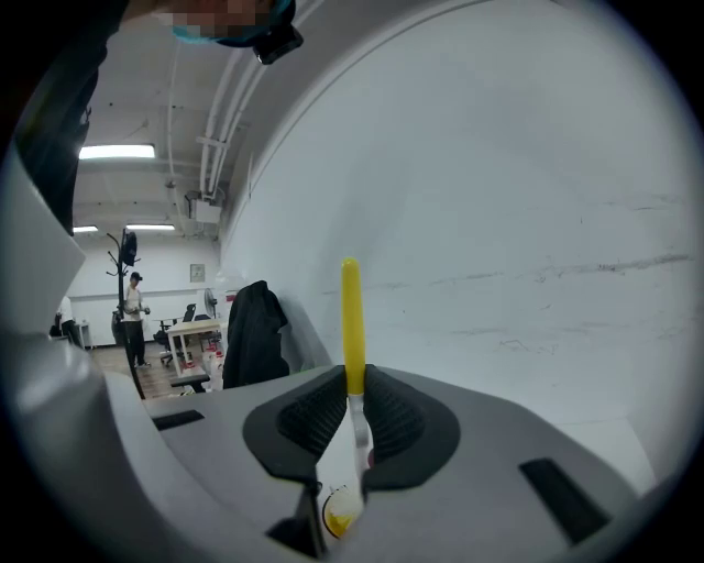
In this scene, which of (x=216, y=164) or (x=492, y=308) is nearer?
(x=492, y=308)

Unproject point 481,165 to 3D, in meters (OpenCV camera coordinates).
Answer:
(0.272, -0.248, 0.259)

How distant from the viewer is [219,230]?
4.208 m

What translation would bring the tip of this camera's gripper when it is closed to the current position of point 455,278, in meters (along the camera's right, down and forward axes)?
(0.223, -0.059, 0.213)

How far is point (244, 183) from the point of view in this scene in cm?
183.2

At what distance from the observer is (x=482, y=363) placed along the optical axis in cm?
27.6

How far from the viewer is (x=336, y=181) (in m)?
0.577

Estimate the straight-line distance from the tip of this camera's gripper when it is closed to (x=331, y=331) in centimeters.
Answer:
53.5

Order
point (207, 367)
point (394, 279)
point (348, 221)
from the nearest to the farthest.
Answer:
point (394, 279)
point (348, 221)
point (207, 367)

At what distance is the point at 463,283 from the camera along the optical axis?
309 mm

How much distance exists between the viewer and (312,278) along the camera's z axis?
0.690m

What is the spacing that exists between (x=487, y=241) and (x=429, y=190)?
0.178m

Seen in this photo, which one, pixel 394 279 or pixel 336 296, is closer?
pixel 394 279

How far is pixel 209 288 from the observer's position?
429.6 cm

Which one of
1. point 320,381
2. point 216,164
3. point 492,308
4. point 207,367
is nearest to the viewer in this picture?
point 320,381

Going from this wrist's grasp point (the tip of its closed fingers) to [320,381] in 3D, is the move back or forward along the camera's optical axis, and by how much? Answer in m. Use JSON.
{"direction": "back", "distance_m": 0.023}

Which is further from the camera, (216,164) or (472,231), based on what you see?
(216,164)

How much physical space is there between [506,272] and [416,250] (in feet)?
0.656

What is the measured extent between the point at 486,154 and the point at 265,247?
129.8 centimetres

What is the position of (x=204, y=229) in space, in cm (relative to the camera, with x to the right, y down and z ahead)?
(-456.1, -159.5, 392.9)

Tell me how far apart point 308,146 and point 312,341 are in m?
0.991

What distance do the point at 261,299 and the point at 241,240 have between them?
5.446 feet

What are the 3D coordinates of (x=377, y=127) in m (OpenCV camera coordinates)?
(0.080, -0.516, 0.433)

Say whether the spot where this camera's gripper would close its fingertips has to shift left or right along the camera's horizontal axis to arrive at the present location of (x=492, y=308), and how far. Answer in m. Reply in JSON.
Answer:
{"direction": "right", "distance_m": 0.278}

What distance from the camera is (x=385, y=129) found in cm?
41.4

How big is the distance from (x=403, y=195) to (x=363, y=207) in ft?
0.446

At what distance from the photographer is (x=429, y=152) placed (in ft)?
1.098
